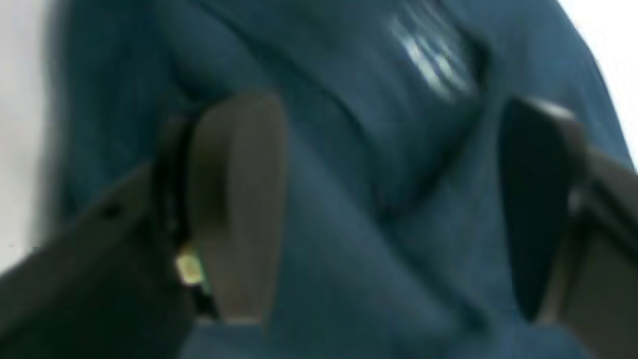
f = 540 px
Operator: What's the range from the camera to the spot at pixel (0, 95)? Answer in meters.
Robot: Somewhere near 0.23 m.
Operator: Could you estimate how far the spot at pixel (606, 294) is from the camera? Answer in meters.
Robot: About 0.08 m.
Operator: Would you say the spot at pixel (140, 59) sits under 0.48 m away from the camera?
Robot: Yes
